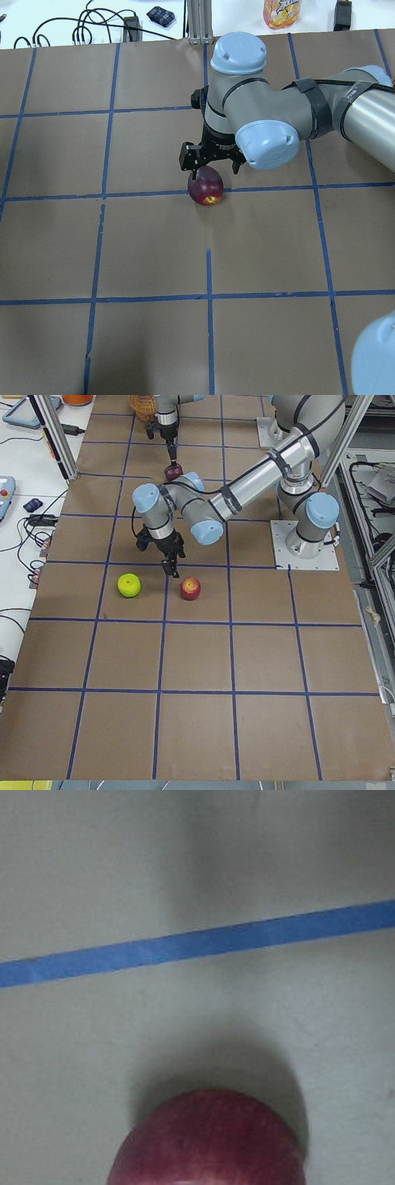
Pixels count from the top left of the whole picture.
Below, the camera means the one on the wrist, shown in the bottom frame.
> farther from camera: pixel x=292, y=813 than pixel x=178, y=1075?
no
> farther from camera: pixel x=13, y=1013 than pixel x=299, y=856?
yes
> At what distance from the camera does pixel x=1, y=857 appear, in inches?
About 9.1 inches from the camera.
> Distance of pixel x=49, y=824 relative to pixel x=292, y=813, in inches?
It's about 3.1 inches.
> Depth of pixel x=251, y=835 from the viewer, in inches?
Roughly 8.3 inches.
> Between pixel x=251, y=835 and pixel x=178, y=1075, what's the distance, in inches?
I'd say 3.7 inches.
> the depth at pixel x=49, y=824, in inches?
About 8.8 inches from the camera.
